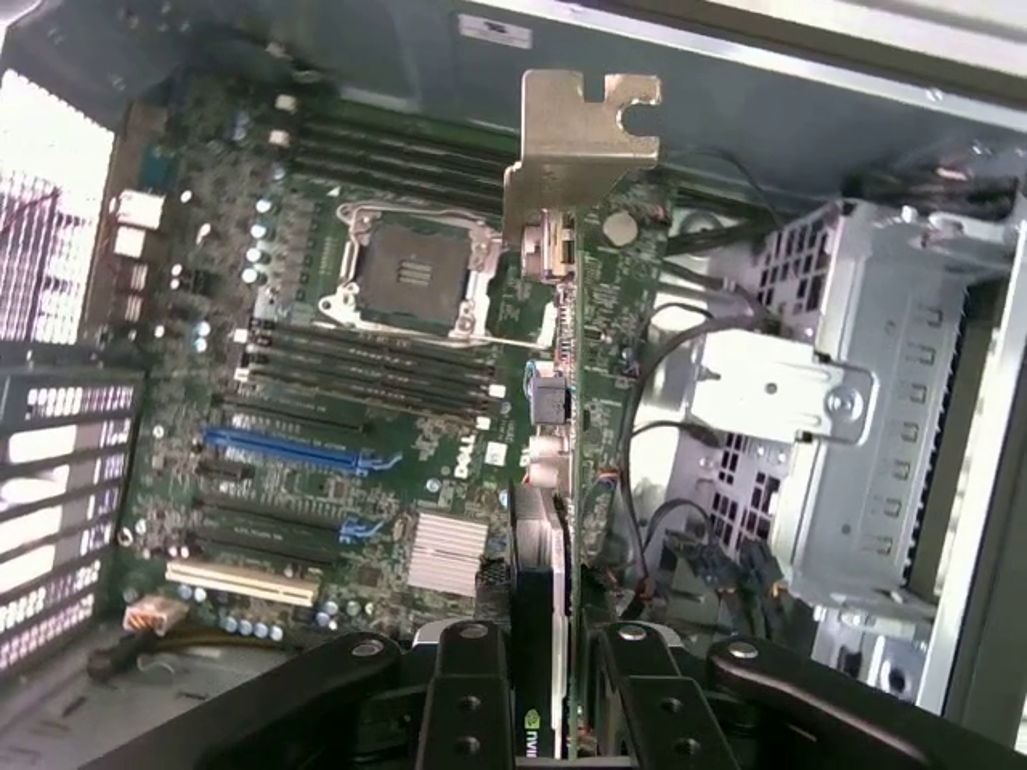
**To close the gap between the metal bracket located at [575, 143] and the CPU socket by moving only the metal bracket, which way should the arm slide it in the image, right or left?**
left

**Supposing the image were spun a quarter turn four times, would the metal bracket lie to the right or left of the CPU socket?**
right

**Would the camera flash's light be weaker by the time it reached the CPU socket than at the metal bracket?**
yes

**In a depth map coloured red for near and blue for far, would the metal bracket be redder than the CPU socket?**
yes

